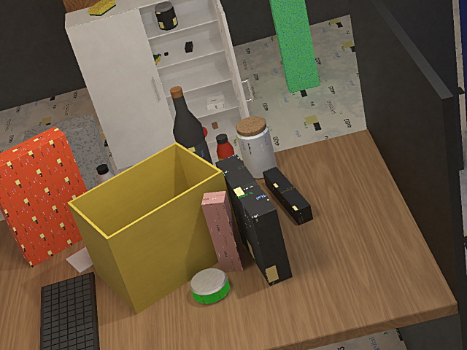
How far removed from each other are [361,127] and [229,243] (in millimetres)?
1959

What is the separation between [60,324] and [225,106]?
2084 mm

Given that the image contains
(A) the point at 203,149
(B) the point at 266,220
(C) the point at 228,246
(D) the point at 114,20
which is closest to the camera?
(B) the point at 266,220

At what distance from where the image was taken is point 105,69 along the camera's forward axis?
3479 mm

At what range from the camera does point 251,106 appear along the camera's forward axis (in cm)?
397.7

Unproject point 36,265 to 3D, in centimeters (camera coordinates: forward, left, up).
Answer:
(199.7, 49.7, -22.7)

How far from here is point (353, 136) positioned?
7.089ft

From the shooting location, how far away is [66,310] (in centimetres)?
180.4

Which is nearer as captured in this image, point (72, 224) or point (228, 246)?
point (228, 246)

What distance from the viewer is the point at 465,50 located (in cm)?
288.5

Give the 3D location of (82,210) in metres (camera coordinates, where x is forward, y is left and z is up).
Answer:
(1.817, 0.345, -0.081)

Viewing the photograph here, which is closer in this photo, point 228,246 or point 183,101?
point 228,246

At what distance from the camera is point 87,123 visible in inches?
131.36

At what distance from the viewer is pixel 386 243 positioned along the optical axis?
1.775m

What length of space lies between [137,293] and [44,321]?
231 millimetres

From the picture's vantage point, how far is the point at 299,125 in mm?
3728

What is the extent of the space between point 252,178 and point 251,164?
31.0 cm
